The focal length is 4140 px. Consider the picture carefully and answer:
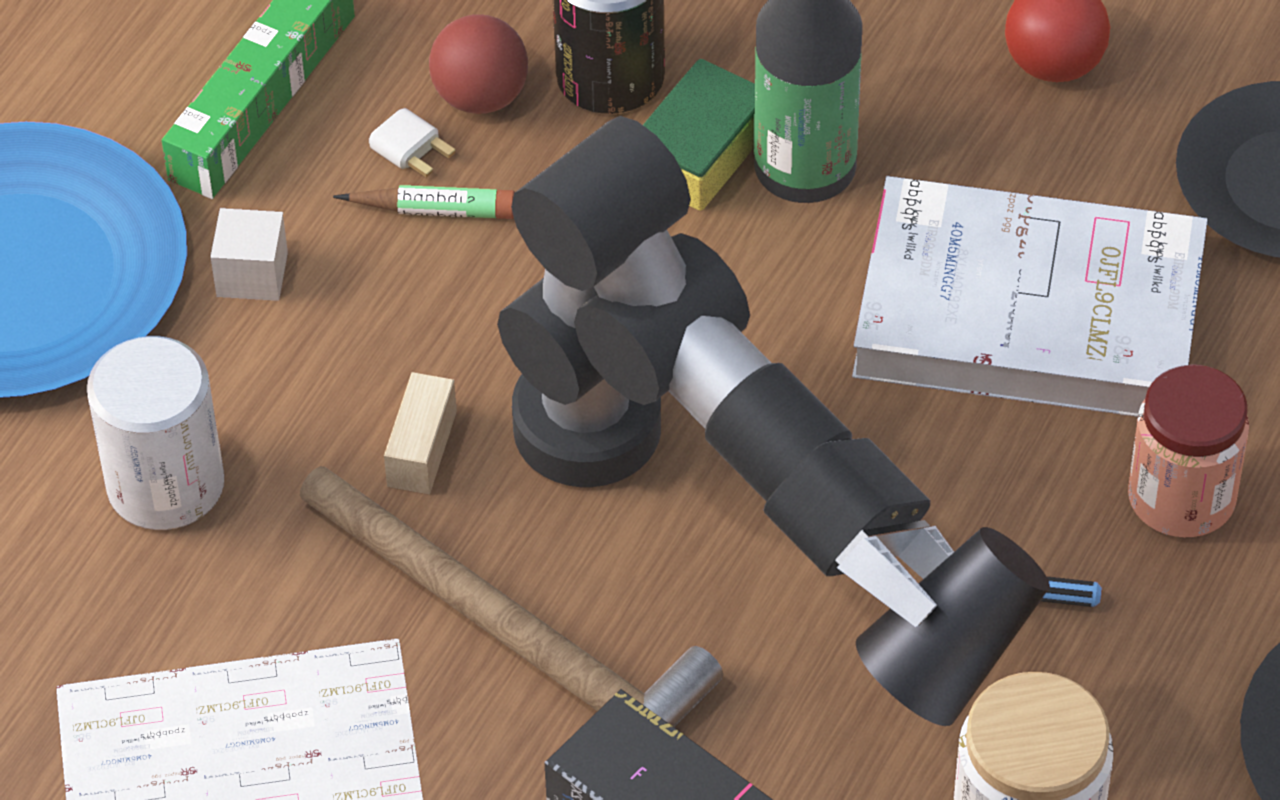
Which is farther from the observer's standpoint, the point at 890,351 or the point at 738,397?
the point at 890,351

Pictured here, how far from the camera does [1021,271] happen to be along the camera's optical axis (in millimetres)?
2668

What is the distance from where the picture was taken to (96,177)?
2.753m

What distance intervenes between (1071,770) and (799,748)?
226 millimetres

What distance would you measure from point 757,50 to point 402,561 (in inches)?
16.10

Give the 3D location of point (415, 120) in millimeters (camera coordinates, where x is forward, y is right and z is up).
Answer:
(2775, -150, 187)

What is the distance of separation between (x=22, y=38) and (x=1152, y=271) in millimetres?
792

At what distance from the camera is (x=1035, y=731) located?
233.4cm

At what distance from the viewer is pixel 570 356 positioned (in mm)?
2501

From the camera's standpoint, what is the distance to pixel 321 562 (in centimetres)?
257.7

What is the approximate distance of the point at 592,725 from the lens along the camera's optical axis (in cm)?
217.6

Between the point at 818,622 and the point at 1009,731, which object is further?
the point at 818,622

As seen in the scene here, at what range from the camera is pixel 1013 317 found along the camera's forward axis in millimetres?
2646

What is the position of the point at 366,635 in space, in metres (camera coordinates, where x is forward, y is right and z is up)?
(2.544, -0.168, -0.145)

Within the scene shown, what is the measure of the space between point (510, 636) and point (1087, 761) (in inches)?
15.29

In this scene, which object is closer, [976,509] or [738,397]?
[738,397]

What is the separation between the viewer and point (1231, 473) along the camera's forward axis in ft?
8.318
